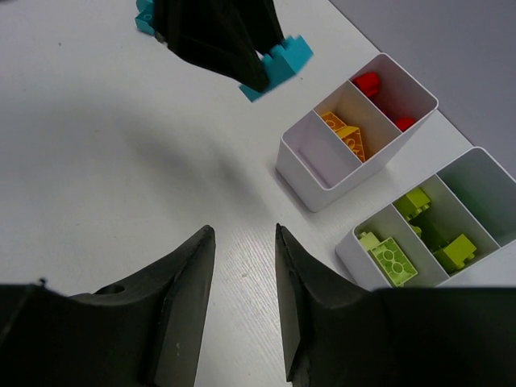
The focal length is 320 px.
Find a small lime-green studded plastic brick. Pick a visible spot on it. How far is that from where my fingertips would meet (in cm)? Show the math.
Where the fingertips would meet: pixel (244, 233), depth ≈ 14.9 cm
Small lime-green studded plastic brick: pixel (414, 201), depth ≈ 33.7 cm
Forward = object depth - fingertip depth = 33.7 - 14.9 = 18.8 cm
Right of the fingertips ≈ 17.4 cm
Down from the fingertips ≈ -1.3 cm
Distance = sqrt(forward^2 + right^2 + down^2) = sqrt(18.8^2 + 17.4^2 + (-1.3)^2) = 25.6 cm
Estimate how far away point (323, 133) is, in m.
0.387
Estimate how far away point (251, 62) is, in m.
0.247
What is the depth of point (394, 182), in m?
0.455
